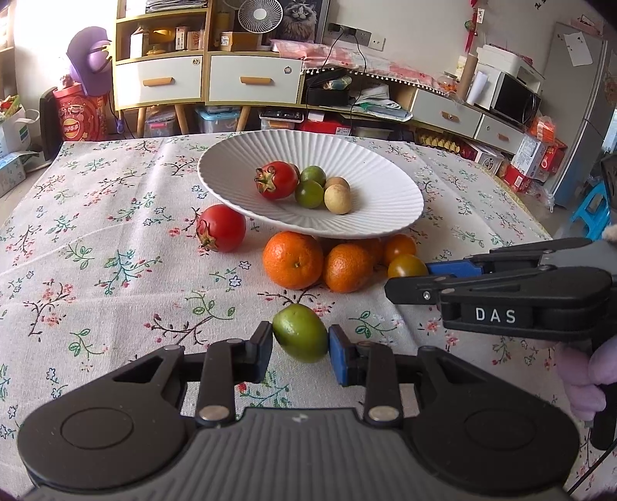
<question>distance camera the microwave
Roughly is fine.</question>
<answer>I'd say 107 cm.</answer>
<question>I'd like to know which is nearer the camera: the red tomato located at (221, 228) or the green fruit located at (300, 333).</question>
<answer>The green fruit, by the look of it.</answer>
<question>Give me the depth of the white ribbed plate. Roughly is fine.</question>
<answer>The white ribbed plate sits about 27 cm away.</answer>
